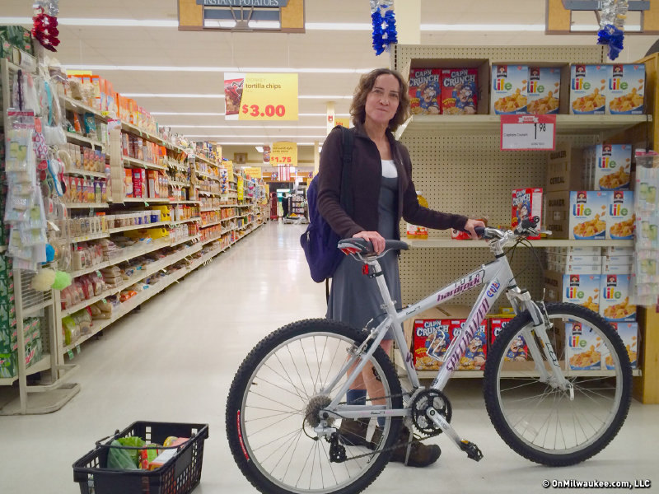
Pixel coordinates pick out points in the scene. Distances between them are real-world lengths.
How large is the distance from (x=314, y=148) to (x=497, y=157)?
20.9 metres

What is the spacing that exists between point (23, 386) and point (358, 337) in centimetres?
206

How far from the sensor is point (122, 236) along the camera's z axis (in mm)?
5277

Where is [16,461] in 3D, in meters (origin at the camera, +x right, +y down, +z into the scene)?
(-1.38, 0.95, 2.13)

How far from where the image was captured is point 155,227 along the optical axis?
6.07m

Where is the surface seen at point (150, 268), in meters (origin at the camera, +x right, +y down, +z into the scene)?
(-2.06, 0.25, 5.56)

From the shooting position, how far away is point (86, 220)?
3787mm

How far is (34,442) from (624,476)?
8.65 ft

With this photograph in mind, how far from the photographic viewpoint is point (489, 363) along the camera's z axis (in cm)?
196

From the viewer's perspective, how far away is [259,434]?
2354 mm

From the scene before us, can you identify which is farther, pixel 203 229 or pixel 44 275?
pixel 203 229

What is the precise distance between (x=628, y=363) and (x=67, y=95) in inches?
150

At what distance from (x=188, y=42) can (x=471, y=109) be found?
6.95 metres

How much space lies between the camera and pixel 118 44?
27.6ft

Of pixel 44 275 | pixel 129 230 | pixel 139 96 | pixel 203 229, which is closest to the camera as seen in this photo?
pixel 44 275

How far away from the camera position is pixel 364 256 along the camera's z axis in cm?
170

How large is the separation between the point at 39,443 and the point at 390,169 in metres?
2.09

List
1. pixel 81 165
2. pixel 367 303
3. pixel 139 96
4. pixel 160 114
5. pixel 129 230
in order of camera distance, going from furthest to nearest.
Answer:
pixel 160 114, pixel 139 96, pixel 129 230, pixel 81 165, pixel 367 303

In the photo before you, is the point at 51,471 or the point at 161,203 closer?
the point at 51,471

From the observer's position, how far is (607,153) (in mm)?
2719

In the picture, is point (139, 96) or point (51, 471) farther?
point (139, 96)

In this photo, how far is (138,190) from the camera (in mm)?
5188

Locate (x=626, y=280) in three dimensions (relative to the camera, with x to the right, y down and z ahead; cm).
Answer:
(168, 19, 273)
